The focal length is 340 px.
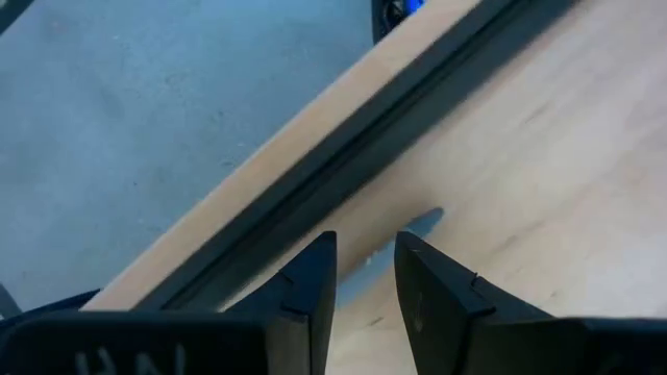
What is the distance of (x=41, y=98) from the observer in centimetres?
107.0

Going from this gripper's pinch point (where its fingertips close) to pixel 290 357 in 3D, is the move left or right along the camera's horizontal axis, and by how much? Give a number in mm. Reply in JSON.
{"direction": "left", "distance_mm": 17}

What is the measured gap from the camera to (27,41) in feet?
3.557

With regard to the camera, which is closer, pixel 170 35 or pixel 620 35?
pixel 620 35

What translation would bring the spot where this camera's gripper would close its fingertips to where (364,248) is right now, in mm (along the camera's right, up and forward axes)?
(0, -2, 16)

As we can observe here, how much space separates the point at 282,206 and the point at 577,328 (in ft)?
0.292

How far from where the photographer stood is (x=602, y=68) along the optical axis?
0.384 feet

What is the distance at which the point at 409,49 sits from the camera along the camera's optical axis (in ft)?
0.351

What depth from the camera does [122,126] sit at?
1031mm

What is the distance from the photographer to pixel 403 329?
0.407 ft

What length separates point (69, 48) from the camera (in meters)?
1.064

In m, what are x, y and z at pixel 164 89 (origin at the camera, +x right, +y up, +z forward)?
(-0.524, 0.310, 1.019)

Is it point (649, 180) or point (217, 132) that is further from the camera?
point (217, 132)

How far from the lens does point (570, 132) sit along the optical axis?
11.8 centimetres

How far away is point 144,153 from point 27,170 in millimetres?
408

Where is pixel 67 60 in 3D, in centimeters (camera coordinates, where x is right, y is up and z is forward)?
(-85.8, 41.4, 106.4)

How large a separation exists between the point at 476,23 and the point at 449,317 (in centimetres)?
8.9

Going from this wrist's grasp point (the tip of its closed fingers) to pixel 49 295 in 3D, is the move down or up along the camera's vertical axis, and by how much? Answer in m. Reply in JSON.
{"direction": "down", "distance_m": 0.307}

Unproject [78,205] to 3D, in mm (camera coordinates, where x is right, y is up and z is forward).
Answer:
(-803, -46, 1041)

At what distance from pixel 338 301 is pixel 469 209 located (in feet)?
0.193

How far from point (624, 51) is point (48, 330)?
16.6cm

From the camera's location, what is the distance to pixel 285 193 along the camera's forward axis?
0.112 meters

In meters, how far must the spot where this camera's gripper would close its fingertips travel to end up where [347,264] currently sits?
0.020

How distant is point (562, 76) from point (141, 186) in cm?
112.2

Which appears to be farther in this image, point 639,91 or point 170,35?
point 170,35
